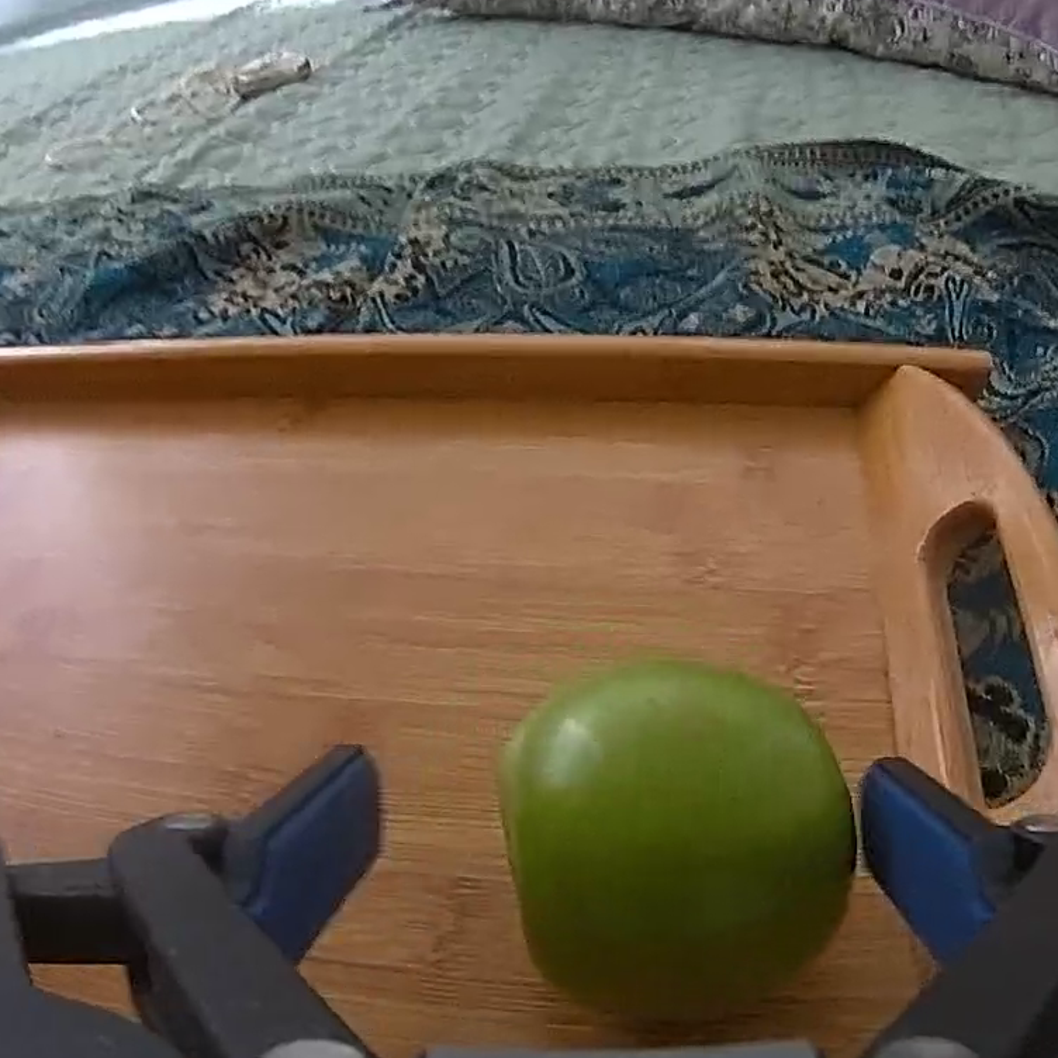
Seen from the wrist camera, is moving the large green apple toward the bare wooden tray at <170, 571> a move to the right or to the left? left
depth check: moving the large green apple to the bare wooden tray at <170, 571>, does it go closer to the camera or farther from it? farther
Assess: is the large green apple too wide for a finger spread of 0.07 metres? no
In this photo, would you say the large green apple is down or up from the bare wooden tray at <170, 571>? down
